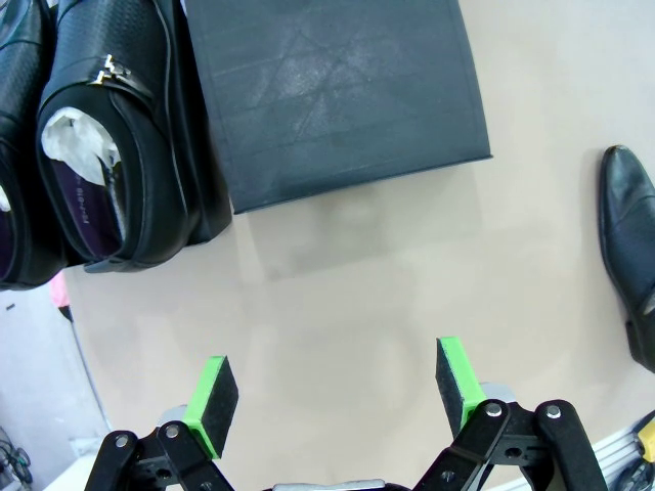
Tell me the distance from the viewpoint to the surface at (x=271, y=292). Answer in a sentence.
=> From the lens, the surface at (x=271, y=292) is about 0.351 m away.
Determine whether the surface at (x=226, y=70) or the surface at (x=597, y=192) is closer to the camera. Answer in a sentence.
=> Of the two, the surface at (x=226, y=70) and the surface at (x=597, y=192), the one nearest the camera is the surface at (x=226, y=70).
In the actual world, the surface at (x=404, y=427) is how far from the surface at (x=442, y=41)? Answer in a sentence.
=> The direct distance between the surface at (x=404, y=427) and the surface at (x=442, y=41) works out to 0.364 m.
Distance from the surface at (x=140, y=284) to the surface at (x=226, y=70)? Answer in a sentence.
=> The direct distance between the surface at (x=226, y=70) and the surface at (x=140, y=284) works out to 0.234 m.
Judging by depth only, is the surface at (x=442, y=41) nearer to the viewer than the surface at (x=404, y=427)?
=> Yes
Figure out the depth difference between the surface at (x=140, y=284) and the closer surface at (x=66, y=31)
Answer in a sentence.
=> Measured from the camera, the surface at (x=140, y=284) sits behind the surface at (x=66, y=31) by 0.171 m.
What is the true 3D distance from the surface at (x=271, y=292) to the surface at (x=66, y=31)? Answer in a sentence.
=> The surface at (x=271, y=292) and the surface at (x=66, y=31) are 0.292 m apart.
